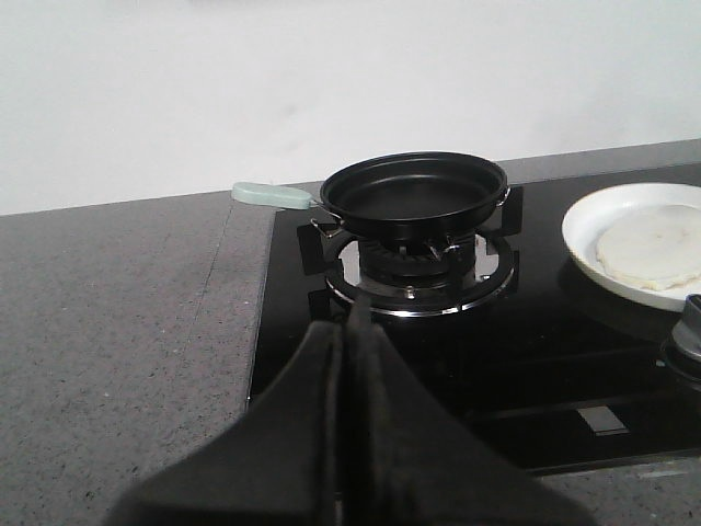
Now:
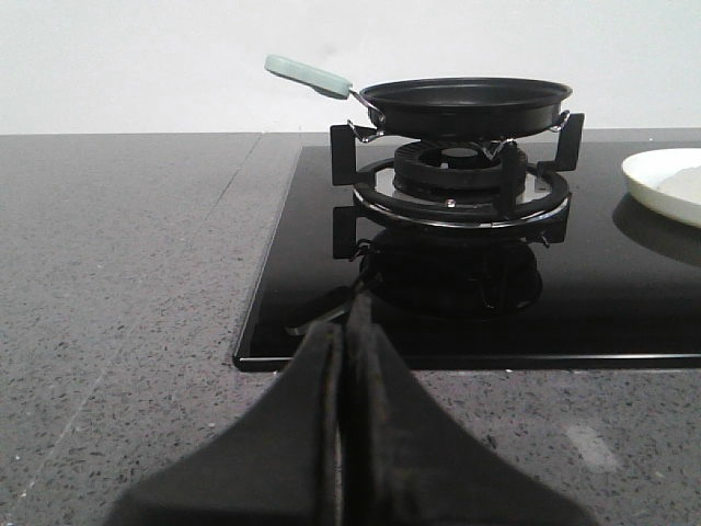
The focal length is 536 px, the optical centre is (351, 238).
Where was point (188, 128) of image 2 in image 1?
[166, 194]
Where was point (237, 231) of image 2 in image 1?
[223, 335]
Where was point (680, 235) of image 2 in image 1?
[609, 305]
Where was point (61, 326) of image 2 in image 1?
[85, 472]
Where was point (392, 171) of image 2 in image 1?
[357, 250]
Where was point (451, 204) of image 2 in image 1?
[410, 291]
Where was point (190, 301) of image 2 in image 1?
[190, 431]
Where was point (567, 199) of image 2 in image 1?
[514, 267]
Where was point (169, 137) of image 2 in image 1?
[148, 206]
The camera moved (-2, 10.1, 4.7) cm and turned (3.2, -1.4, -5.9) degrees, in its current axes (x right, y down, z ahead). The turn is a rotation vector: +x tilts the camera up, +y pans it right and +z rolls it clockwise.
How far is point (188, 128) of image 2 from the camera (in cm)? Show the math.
In image 1: (166, 194)
Lens distortion: small
Corrected for the turn = (166, 194) rotated by (-3.2, 1.4, 5.9) degrees = (185, 206)
Parallax in y = 206 - 128 = 78 px
Pixels from centre = 206 - 238 = -32 px
Depth = (focal length · move down - pixels from centre · move ahead) / parallax = (536 · 10.1 - (-32) · 4.7) / 78 = (5413.6 - (-150.4)) / 78 = 5564 / 78 = 71.3 cm
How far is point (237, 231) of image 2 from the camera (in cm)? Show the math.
In image 1: (223, 335)
Lens distortion: small
Corrected for the turn = (223, 335) rotated by (-3.2, 1.4, 5.9) degrees = (225, 352)
Parallax in y = 352 - 231 = 121 px
Pixels from centre = 352 - 238 = 114 px
Depth = (focal length · move down - pixels from centre · move ahead) / parallax = (536 · 10.1 - 114 · 4.7) / 121 = (5413.6 - 535.8) / 121 = 4877.8 / 121 = 40.3 cm
